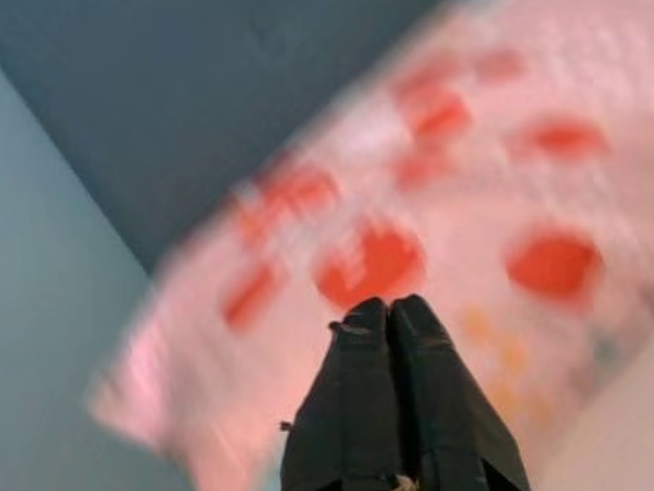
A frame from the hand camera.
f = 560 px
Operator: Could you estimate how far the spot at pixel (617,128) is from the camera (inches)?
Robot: Roughly 13.5 inches.
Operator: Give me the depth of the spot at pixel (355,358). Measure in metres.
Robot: Approximately 0.081 metres.
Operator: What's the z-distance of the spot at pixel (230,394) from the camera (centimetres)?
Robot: I'd say 30.9 centimetres.
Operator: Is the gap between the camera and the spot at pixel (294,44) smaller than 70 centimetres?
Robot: Yes
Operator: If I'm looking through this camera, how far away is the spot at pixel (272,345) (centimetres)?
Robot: Roughly 31.3 centimetres.
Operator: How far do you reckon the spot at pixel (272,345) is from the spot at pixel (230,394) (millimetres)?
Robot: Straight line: 35 millimetres.
